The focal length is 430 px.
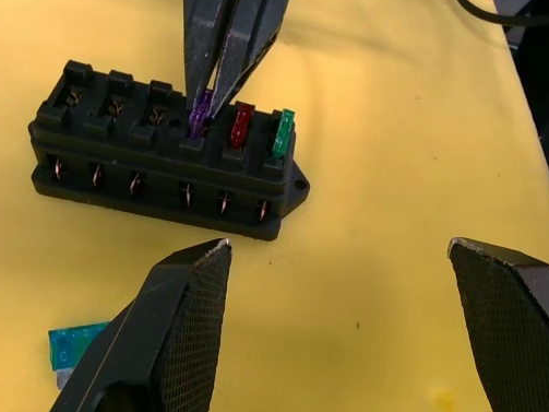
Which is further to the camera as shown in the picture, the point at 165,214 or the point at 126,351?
the point at 165,214

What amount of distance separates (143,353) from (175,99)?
122mm

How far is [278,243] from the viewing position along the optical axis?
0.609 ft

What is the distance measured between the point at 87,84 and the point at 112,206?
0.151 ft

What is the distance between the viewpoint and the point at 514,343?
69mm

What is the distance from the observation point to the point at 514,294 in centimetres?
7.0

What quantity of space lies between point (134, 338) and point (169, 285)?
1.1 cm

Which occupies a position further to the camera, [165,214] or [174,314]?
[165,214]

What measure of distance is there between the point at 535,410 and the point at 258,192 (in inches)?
4.51

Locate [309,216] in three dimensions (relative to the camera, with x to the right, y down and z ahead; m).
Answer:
(0.016, 0.005, 0.194)

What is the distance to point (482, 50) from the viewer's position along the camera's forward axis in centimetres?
30.0

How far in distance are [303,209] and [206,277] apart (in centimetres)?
11.6

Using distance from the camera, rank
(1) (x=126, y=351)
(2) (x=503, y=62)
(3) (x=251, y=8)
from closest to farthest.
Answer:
(1) (x=126, y=351) → (3) (x=251, y=8) → (2) (x=503, y=62)

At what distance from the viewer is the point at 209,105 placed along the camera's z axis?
151 mm

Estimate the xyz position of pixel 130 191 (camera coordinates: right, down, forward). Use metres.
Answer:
(-0.055, -0.005, 0.169)

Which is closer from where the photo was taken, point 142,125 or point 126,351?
point 126,351

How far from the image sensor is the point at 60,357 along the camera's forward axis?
0.138m

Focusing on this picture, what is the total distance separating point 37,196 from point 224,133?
0.280 ft

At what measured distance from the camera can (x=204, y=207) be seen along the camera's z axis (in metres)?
0.171

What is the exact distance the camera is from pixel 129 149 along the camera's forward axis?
156 mm

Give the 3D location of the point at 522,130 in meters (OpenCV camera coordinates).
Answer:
(0.152, -0.047, 0.258)

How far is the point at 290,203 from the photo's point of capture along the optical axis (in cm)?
18.2

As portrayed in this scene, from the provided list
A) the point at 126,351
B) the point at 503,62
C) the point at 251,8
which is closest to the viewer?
the point at 126,351
